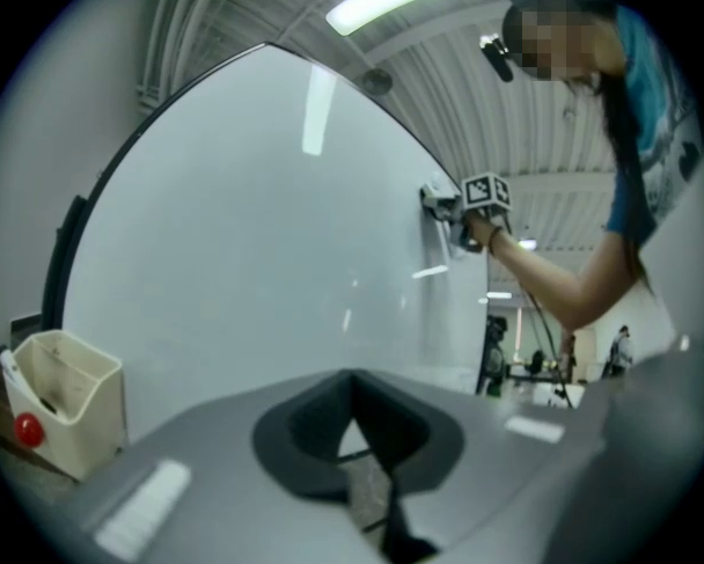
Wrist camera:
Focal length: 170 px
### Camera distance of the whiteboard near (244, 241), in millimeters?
200 millimeters

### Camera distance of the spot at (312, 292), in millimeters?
246 millimeters

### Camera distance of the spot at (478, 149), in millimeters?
1307 millimeters

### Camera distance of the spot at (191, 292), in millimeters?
161 millimeters

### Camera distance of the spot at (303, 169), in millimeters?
253 millimeters

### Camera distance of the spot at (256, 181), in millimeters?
211 millimeters

